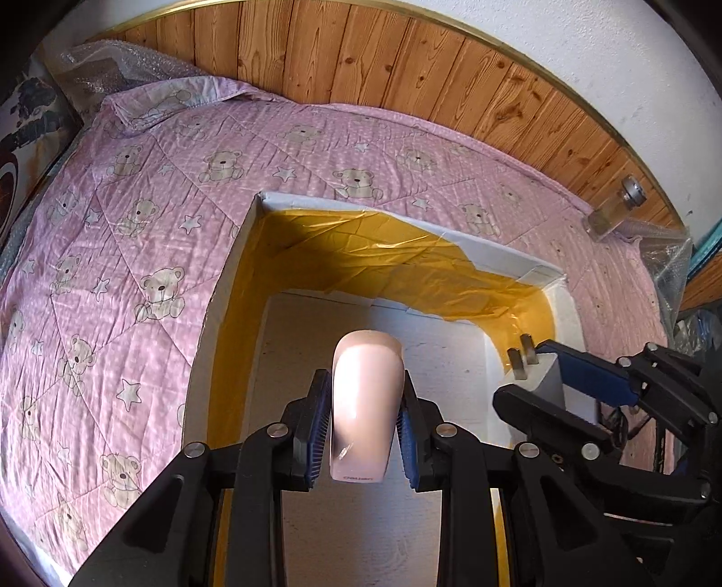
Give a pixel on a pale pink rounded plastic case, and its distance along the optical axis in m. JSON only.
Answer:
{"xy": [365, 398], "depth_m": 0.089}

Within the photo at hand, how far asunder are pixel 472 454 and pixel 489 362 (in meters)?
0.218

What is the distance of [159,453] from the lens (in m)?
0.161

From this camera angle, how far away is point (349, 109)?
40.2 centimetres

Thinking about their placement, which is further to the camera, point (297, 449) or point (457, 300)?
point (457, 300)

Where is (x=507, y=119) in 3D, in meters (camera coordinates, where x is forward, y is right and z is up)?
(0.379, 0.274, 0.349)

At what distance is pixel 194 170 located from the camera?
0.283m

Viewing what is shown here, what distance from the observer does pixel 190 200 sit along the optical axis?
0.266m

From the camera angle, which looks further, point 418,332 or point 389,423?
point 418,332

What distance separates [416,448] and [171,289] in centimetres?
25.3

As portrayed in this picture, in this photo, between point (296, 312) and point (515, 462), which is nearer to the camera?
point (515, 462)

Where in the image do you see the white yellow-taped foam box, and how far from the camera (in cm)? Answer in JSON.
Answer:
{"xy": [557, 289], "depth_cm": 17.5}

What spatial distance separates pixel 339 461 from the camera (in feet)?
0.310

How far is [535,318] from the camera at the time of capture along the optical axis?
0.202 m

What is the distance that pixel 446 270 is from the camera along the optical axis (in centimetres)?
19.2

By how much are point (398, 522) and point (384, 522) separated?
13mm

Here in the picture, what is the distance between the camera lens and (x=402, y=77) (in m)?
0.348

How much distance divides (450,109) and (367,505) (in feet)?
1.900

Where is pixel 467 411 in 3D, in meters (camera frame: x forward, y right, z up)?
(0.237, 0.101, -0.100)
